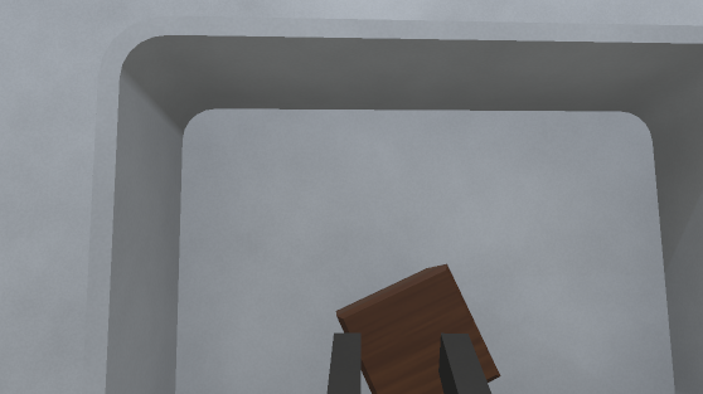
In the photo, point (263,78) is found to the left of the gripper.
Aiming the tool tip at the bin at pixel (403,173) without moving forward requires 0.005 metres right and 0.035 metres up.
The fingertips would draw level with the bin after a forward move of 0.061 metres.
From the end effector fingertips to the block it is 0.007 metres.
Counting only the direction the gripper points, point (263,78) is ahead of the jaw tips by 0.044 metres.
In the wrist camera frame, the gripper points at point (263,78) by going up.
